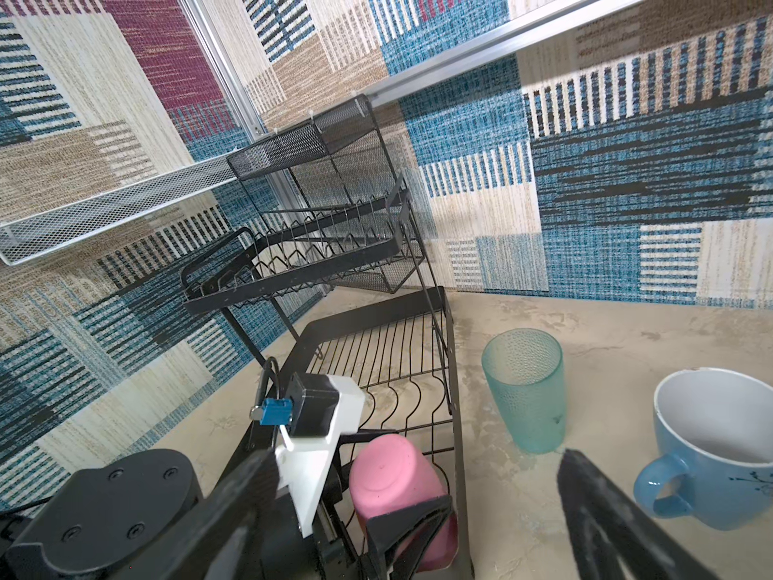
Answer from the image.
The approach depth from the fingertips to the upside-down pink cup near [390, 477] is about 11 cm.
